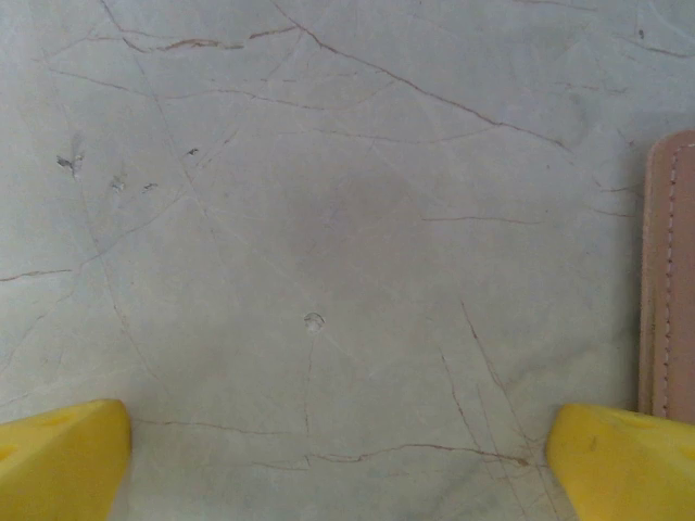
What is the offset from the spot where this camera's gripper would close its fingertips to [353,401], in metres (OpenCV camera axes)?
(0.002, -0.005, -0.001)

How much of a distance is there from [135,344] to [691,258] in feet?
0.377

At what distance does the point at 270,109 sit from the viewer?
0.088m

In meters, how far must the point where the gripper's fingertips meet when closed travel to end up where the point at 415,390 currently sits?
0.017

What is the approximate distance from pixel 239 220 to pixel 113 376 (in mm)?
45

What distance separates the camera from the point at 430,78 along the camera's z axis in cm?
8.6

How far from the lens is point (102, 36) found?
0.088 m

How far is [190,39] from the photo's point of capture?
0.087 m

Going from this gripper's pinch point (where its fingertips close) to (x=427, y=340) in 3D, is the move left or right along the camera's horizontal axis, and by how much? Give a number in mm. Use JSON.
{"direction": "right", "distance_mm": 17}

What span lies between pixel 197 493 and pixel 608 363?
94mm

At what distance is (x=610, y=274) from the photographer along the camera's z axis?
88mm

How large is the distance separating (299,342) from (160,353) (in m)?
0.031

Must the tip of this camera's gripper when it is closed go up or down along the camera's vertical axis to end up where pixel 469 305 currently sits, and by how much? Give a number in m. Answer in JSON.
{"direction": "up", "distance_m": 0.026}

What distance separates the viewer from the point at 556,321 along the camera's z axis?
0.291 feet

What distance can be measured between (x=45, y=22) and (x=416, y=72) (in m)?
0.078

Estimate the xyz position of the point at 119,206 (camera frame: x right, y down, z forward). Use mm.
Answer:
(-47, -12, 91)

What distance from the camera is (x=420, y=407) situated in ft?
0.300

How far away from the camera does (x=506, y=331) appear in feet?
0.293

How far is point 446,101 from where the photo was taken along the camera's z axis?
86mm

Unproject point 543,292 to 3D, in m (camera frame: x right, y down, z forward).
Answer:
(0.042, 0.006, 0.088)

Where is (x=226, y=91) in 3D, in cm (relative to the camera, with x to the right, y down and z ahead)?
(-2.4, -3.5, 8.8)

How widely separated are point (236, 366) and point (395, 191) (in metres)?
0.051
